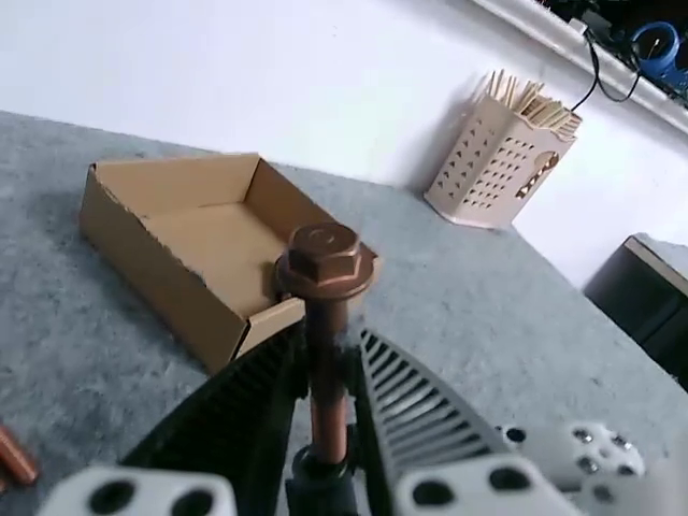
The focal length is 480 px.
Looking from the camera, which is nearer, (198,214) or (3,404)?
(3,404)

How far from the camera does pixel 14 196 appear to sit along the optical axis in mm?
326

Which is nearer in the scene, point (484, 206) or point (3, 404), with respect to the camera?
point (3, 404)

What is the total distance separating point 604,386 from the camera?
47.8cm

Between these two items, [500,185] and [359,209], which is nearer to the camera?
[359,209]

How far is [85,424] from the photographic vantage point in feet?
0.743

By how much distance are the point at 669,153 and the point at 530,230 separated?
0.309m

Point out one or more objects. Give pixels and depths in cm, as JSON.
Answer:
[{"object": "bolt", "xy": [327, 269], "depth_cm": 10.6}]

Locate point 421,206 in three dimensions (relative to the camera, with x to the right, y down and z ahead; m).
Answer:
(0.104, -0.068, 0.643)

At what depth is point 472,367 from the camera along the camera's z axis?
40.3 cm

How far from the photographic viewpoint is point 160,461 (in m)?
0.084

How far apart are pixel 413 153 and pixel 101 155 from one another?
0.369m

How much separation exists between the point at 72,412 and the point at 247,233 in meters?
0.207

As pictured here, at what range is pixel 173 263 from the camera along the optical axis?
27.5 cm

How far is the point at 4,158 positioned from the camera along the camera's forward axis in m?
0.352

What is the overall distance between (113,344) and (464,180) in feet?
1.537

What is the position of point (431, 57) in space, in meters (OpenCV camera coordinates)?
(0.098, -0.223, 0.542)

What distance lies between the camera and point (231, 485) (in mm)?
79
